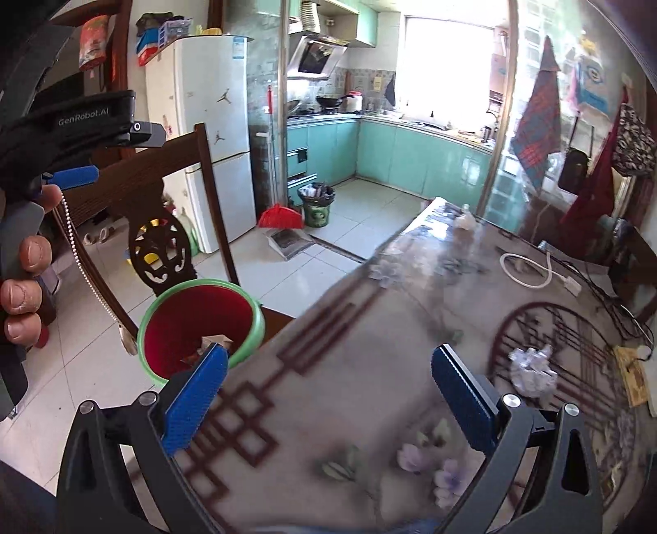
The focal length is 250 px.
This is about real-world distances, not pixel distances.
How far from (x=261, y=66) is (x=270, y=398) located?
1.829 meters

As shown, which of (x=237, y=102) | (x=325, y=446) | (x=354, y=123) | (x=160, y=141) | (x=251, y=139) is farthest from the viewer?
(x=354, y=123)

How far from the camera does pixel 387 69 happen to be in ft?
7.388

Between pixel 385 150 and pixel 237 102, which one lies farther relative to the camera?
pixel 385 150

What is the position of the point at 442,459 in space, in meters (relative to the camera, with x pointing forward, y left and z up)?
(0.185, -0.112, -0.183)

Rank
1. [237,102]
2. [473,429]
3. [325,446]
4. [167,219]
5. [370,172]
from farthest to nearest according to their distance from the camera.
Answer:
[370,172]
[237,102]
[167,219]
[325,446]
[473,429]

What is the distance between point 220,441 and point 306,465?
0.287 ft

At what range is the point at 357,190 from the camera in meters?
2.575

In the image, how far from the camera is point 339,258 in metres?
1.667

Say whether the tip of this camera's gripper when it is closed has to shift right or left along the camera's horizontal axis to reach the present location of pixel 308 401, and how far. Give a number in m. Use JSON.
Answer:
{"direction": "left", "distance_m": 0.023}

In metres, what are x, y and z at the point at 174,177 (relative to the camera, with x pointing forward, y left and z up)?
(1.340, 1.016, 0.652)

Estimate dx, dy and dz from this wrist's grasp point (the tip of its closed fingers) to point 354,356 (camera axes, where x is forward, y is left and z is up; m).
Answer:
(0.152, -0.027, -0.056)

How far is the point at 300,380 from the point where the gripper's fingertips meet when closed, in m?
0.150

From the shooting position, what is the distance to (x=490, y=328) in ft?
1.027

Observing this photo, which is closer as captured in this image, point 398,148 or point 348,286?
point 348,286

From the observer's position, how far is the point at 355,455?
19.5 centimetres

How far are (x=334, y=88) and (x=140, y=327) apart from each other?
10.854 ft

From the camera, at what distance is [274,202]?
1718 mm

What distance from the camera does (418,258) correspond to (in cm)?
42.8

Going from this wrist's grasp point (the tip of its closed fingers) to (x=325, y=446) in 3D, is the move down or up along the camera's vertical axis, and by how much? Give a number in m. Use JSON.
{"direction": "down", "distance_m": 0.125}

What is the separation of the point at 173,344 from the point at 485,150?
2.638 meters

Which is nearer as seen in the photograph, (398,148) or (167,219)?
(167,219)

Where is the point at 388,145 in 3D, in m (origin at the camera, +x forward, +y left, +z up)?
(2.412, -0.633, 1.415)

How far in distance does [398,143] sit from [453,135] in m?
0.613

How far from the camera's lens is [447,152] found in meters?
2.086

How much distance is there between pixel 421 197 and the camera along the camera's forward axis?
2540 mm

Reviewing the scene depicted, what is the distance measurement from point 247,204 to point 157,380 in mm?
1625
